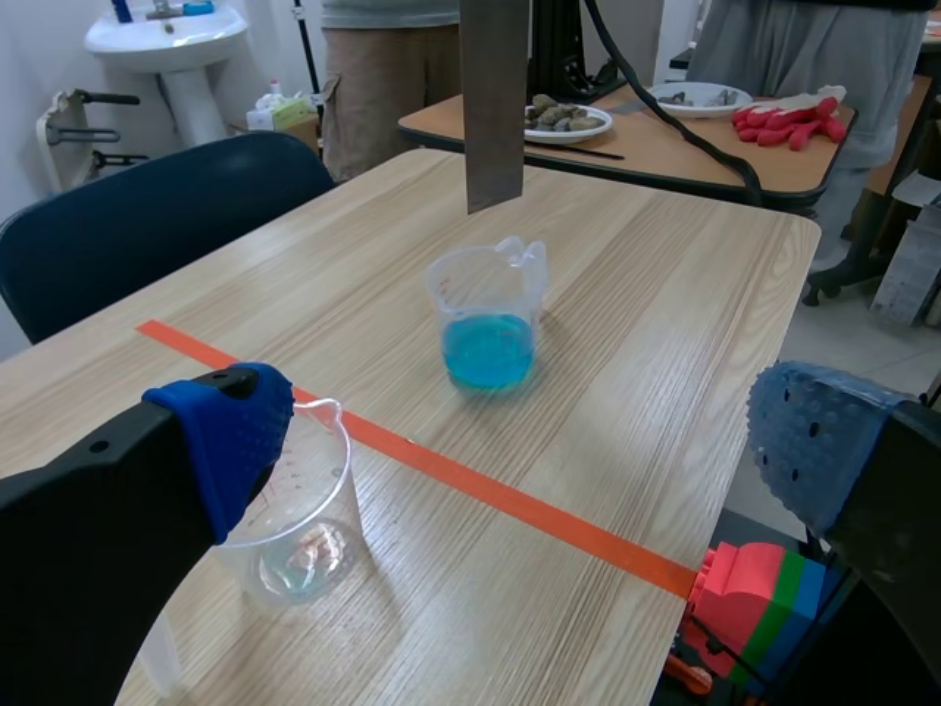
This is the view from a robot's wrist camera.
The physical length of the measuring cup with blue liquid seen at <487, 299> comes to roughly 4.5 inches.
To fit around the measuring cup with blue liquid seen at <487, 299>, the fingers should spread 3.0 inches.
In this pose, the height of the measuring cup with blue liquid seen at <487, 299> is 3.2 inches.
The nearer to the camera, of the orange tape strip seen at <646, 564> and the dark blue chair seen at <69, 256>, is the orange tape strip.
